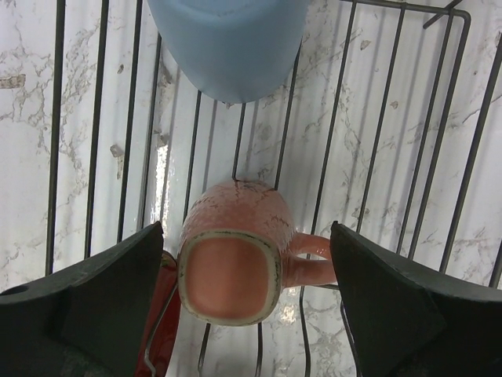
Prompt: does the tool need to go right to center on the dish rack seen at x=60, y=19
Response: no

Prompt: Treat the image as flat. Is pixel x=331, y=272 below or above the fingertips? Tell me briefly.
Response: In the image, pixel x=331, y=272 is below the fingertips.

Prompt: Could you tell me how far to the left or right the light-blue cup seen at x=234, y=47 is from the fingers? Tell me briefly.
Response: Roughly 0.003 m to the left.

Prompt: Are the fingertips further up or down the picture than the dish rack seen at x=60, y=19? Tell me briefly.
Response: The fingertips are further down in the picture.

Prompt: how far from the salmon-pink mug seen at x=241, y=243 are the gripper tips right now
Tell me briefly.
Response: approx 0.025 m

